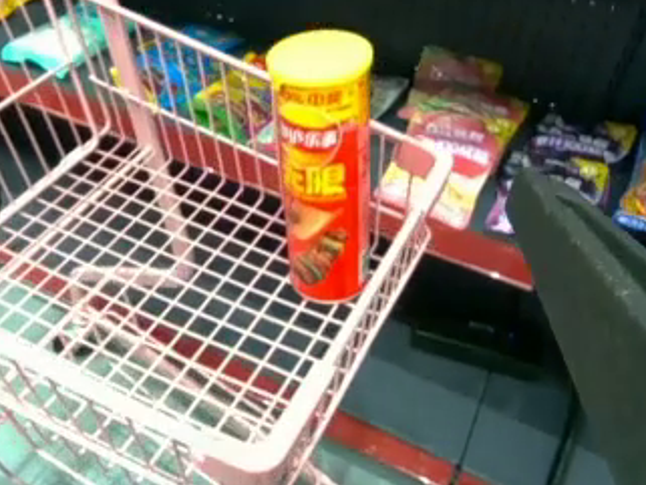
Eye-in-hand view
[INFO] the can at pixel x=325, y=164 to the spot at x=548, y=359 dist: 30.3 inches
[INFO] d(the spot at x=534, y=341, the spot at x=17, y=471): 33.5 inches
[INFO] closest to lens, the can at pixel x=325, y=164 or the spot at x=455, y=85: The can at pixel x=325, y=164
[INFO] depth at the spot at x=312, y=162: 18.0 inches
